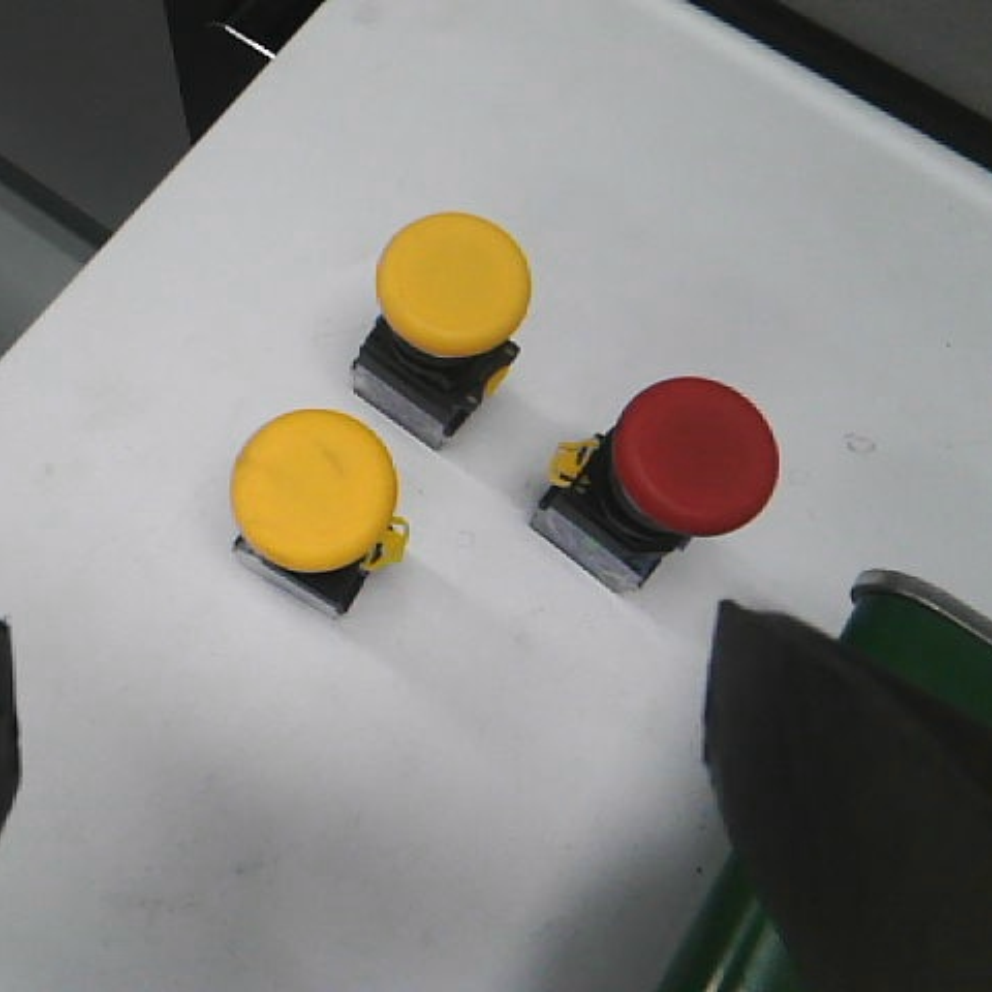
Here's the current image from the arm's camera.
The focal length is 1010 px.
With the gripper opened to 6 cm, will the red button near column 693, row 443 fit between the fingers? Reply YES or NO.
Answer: YES
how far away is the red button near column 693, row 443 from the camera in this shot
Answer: Looks like 23.5 cm.
